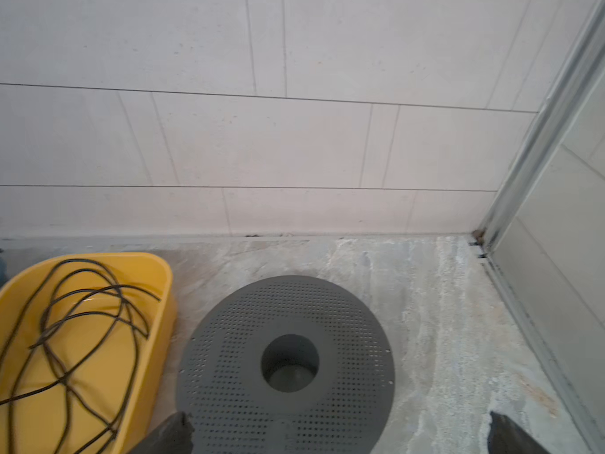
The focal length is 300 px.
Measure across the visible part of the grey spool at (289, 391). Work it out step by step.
Actual size ≈ 19.4 cm
Opposite edges: (200, 323), (369, 453)
Size in pixels = √((369 - 200)² + (453 - 323)²) = 213 px
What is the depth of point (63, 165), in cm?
40.2
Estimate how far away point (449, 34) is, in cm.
35.0
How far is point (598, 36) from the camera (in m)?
0.348
